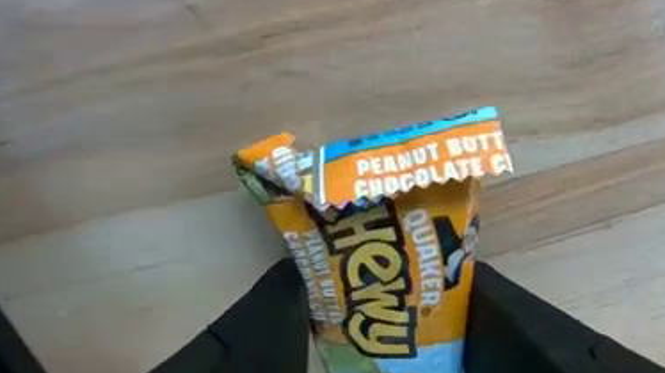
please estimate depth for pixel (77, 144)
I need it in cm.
8.7cm, roughly.

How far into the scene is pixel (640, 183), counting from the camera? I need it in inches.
It's roughly 3.9in from the lens.

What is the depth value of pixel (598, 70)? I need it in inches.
The depth is 3.5in.

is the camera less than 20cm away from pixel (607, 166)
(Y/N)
Y

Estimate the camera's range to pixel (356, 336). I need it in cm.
Roughly 9.4cm.

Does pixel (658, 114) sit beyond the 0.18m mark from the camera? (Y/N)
N

